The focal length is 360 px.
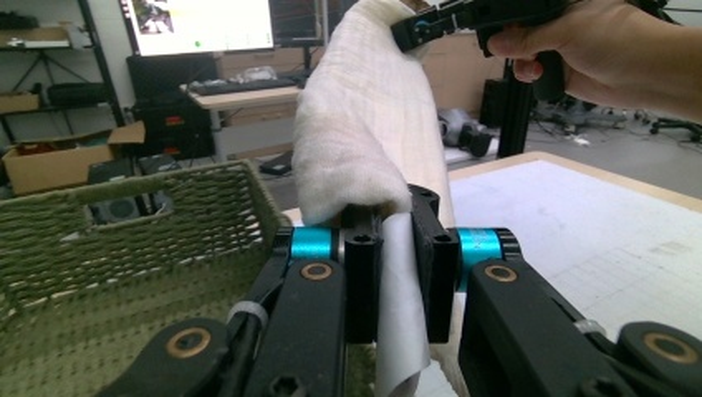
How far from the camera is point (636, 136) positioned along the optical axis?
302.2 centimetres

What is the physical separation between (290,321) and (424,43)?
291mm

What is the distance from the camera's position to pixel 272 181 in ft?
7.60

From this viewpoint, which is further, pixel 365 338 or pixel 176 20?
pixel 176 20

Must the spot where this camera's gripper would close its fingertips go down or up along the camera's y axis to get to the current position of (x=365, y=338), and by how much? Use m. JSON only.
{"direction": "down", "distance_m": 0.026}

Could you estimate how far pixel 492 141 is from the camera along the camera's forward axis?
8.697ft

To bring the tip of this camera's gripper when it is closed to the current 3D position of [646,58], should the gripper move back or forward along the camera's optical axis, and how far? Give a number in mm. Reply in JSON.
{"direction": "forward", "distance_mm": 118}

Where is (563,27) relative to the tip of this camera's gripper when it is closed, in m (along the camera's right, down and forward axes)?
(0.141, -0.129, 0.138)

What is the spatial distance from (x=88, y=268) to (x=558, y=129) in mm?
3700

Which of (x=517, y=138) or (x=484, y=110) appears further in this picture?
(x=484, y=110)

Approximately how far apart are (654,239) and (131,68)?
3008 mm

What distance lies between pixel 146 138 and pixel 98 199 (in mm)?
2582

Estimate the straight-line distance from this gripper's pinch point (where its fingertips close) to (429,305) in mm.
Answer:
35

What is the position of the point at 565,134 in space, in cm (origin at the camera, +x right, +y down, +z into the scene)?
(188.4, -56.3, 314.4)

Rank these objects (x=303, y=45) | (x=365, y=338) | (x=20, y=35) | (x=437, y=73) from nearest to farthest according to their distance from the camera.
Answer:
(x=365, y=338) → (x=303, y=45) → (x=20, y=35) → (x=437, y=73)

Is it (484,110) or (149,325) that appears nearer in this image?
(149,325)

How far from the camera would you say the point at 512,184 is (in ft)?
2.04

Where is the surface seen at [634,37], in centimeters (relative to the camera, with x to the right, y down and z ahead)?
(18.4, -10.5, 23.1)

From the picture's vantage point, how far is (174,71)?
2.62 m

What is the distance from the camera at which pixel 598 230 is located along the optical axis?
48.0 cm

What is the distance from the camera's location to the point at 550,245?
452mm

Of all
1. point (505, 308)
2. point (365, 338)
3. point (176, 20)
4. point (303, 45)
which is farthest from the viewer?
point (303, 45)

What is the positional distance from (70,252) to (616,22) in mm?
511

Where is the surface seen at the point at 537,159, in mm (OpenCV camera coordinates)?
(389, -82, 748)

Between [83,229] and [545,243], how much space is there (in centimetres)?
52.9

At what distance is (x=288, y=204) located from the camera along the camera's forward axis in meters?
2.03

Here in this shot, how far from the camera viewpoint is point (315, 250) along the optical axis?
0.277ft
